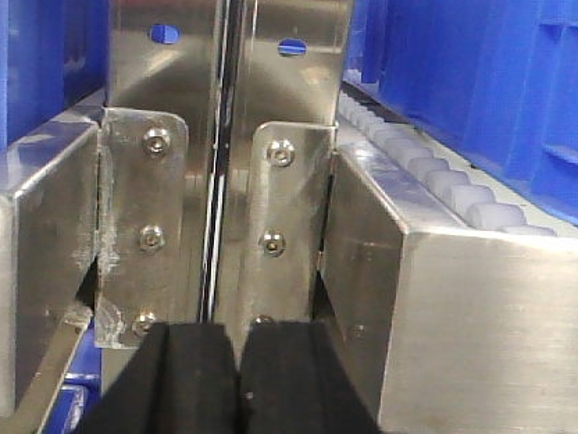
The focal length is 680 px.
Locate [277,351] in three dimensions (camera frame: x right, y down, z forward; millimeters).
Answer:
(-2, 19, 100)

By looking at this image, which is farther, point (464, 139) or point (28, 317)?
point (464, 139)

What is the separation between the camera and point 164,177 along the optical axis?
1.022 feet

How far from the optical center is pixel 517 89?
13.50 inches

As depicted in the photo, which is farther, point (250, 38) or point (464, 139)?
point (464, 139)

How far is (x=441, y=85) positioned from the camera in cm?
47.7

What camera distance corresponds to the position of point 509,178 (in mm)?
343

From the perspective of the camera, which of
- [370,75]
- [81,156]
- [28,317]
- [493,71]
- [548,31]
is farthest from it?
[370,75]

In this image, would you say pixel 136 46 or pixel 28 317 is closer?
pixel 28 317

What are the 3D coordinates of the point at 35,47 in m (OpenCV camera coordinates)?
(-0.108, -0.072, 0.282)

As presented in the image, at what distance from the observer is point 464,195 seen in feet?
0.968

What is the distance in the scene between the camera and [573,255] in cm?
21.2

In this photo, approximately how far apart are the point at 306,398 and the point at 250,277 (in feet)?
0.805

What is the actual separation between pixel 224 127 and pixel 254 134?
0.014m

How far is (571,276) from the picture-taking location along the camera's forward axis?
0.700ft

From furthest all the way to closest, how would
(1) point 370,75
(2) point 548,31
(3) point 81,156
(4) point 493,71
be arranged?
(1) point 370,75 > (4) point 493,71 > (2) point 548,31 > (3) point 81,156

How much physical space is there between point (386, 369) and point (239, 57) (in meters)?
0.148

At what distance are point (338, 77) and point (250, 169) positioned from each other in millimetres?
58

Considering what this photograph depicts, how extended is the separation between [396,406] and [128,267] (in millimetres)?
157

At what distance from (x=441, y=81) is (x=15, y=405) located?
0.363 metres

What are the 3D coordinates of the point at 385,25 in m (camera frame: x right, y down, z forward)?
(0.089, -0.177, 0.638)

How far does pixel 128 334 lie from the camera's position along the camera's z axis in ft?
1.138

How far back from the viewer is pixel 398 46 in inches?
23.34
